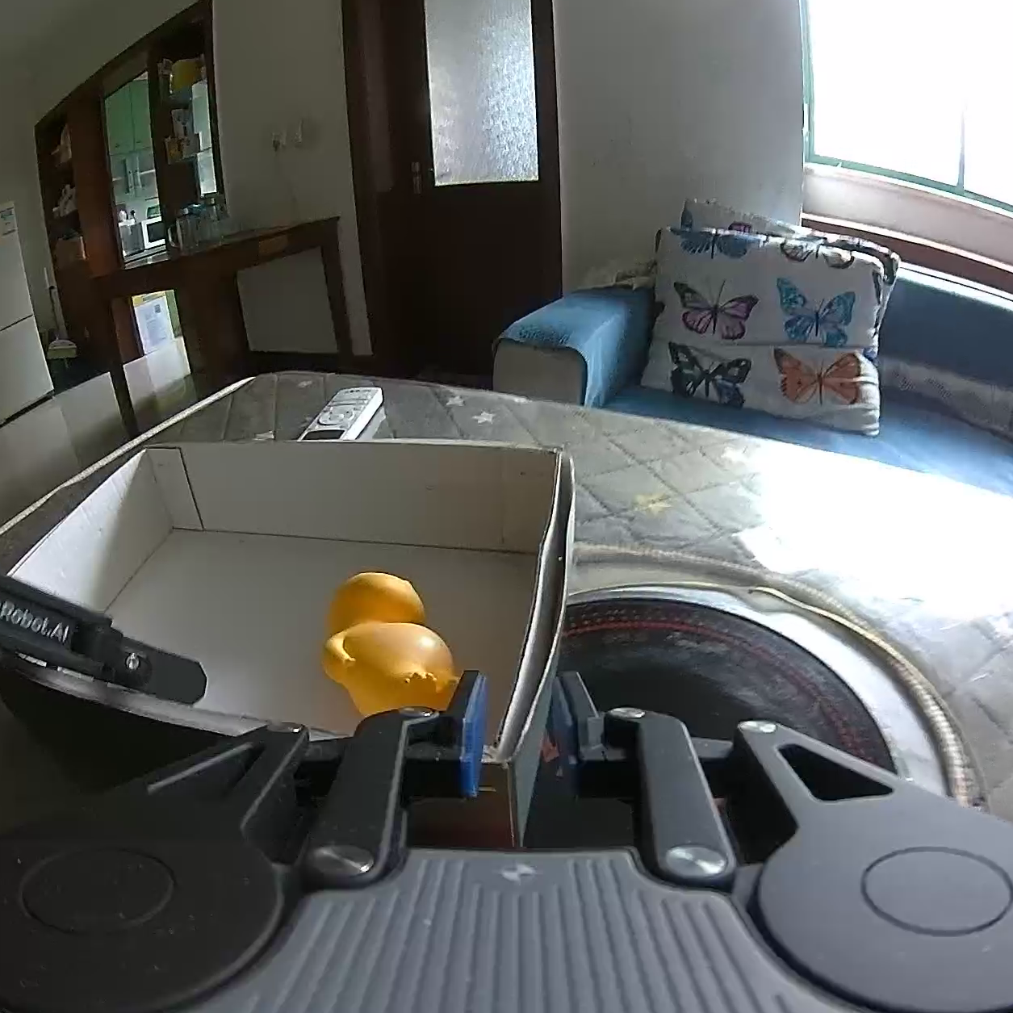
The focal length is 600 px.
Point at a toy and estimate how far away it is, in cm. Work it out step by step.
Location: (380, 650)
Edges: (333, 680), (425, 627)
Size in the image = sqrt((425 - 333)^2 + (680 - 627)^2) = 106 px
Actual size ≈ 4.2 cm
Depth = focal length * actual size / size in the image = 600 * 4.2 / 106 = 23.8 cm
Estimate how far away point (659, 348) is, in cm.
144.5
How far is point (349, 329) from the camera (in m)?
2.396
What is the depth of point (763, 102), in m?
1.320
